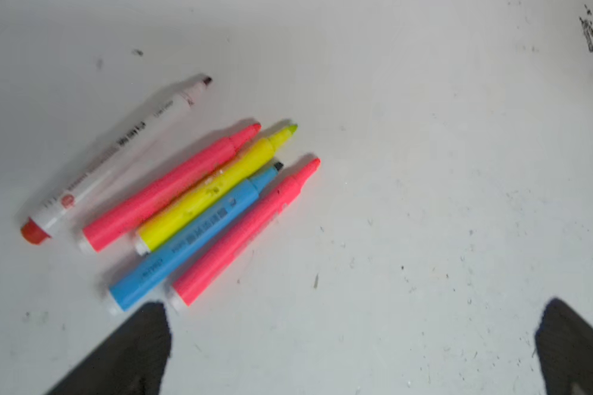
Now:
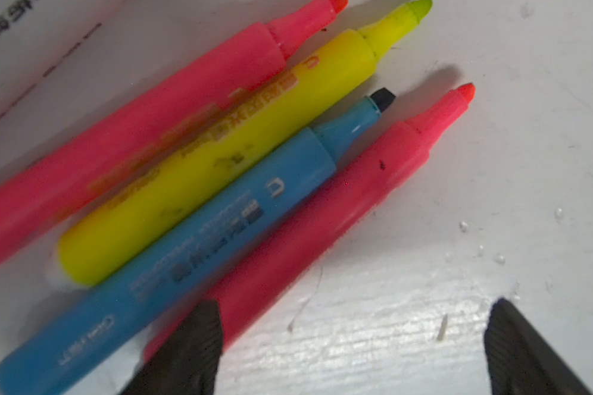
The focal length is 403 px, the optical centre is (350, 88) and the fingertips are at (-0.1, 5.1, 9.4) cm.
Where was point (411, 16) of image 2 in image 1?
[288, 131]
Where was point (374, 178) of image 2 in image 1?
[276, 201]
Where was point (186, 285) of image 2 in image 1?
[194, 245]
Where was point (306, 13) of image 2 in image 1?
[244, 132]
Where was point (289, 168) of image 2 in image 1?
[238, 195]
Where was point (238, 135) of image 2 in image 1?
[216, 182]
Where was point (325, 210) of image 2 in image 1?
[254, 215]
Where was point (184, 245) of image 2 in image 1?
[194, 228]
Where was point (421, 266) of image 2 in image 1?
[303, 248]
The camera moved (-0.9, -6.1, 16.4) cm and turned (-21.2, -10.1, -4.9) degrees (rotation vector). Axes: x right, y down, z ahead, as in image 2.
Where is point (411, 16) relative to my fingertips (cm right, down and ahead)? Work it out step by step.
Match in image 1: (288, 131)
Lens distortion: small
Without the rotation = (288, 131) rotated by (21.2, 10.1, 4.9) degrees = (362, -23)
Shift in x = 362 - 411 = -49 px
Pixels from centre = 362 - 350 = 12 px
Depth = (focal length · move right - pixels from centre · move ahead) / shift = (403 · (-0.9) - 12 · 16.4) / (-49) = (-362.7 - 196.8) / (-49) = -559.5 / (-49) = 11.4 cm
Right of the camera = (x - centre x) · depth / focal length = (411 - 350) · 11.4 / 403 = 1.7 cm
Down from the camera = (y - centre y) · depth / focal length = (16 - 88) · 11.4 / 403 = -2.0 cm
Offset = (right, down, depth) - fingertips = (1.7, -2.0, 11.4) - (-0.1, 5.1, 9.4) = (1.8, -7.1, 2.0) cm
Between the fingers? no
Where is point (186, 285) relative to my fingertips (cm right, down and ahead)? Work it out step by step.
Match in image 1: (194, 245)
Lens distortion: small
Without the rotation = (194, 245) rotated by (21.2, 10.1, 4.9) degrees = (273, 76)
Shift in y = 76 - 285 = -209 px
Pixels from centre = 76 - 88 = -12 px
Depth = (focal length · move down - pixels from centre · move ahead) / shift = (403 · (-6.1) - (-12) · 16.4) / (-209) = (-2458.3 - (-196.8)) / (-209) = -2261.5 / (-209) = 10.8 cm
Right of the camera ≈ -4.4 cm
Down from the camera ≈ 5.0 cm
Offset = (right, down, depth) - fingertips = (-4.4, 5.0, 10.8) - (-0.1, 5.1, 9.4) = (-4.3, -0.1, 1.4) cm
Between the fingers? maybe
